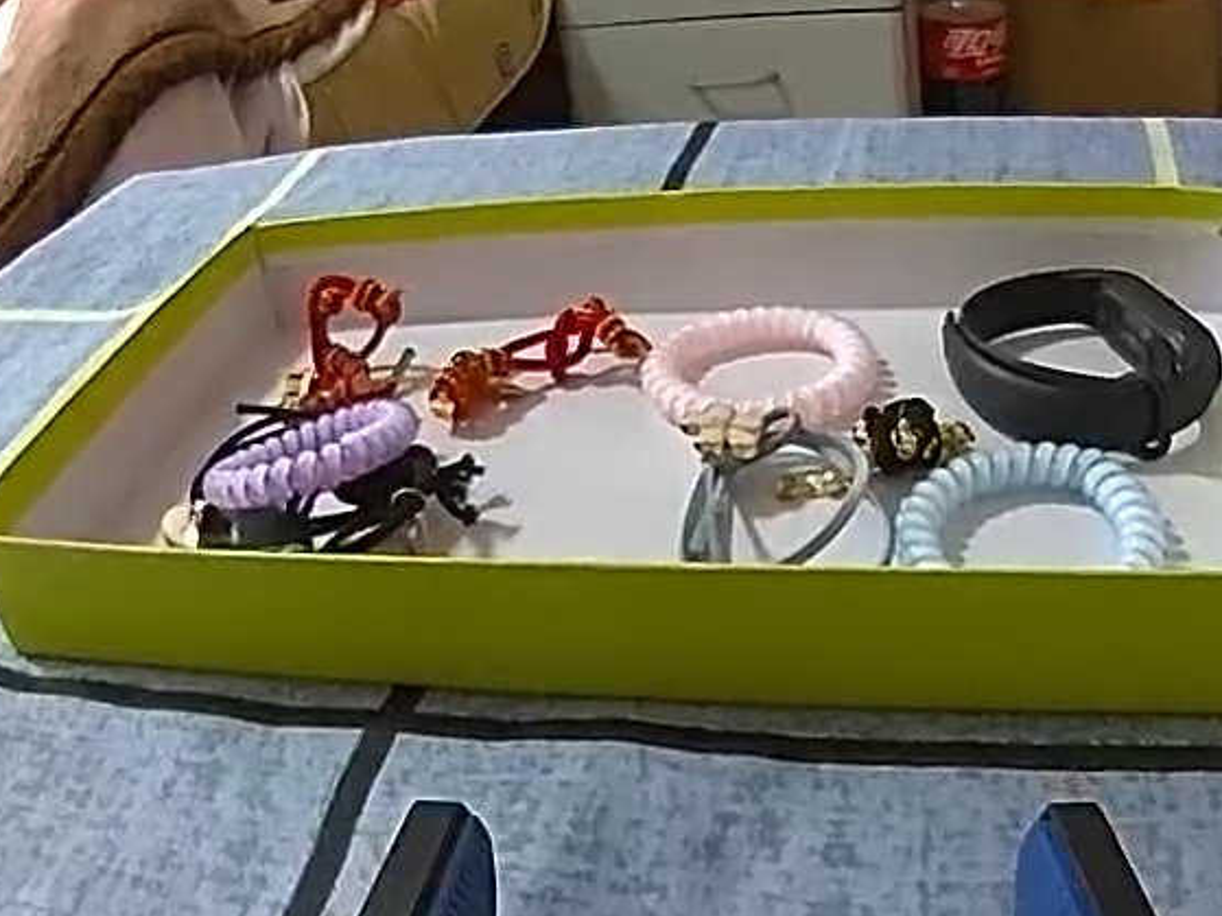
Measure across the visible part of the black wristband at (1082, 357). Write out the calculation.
True span ≈ 6.3 cm
Edges: (942, 335), (1220, 379)
Span in pixels = √((1220 − 942)² + (379 − 335)²) = 281 px
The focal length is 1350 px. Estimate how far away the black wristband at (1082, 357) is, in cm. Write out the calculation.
Depth = focal length × true span / span in pixels = 1350 × 6.3 / 281 = 30.3 cm
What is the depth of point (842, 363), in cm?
30.6
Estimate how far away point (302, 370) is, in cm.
35.5
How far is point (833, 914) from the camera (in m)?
0.197
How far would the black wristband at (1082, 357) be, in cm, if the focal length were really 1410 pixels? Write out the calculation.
Depth = focal length × true span / span in pixels = 1410 × 6.3 / 281 = 31.6 cm
